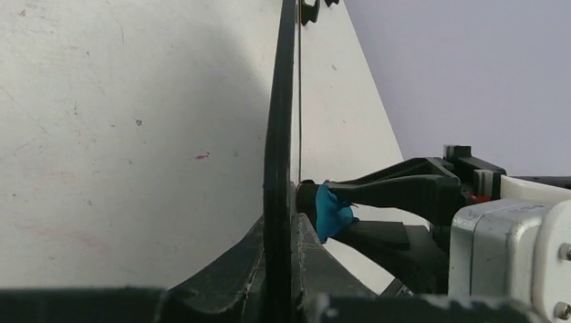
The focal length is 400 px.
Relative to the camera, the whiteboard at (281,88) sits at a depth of eleven centimetres.
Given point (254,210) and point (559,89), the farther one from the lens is point (559,89).
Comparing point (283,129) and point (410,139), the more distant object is point (410,139).
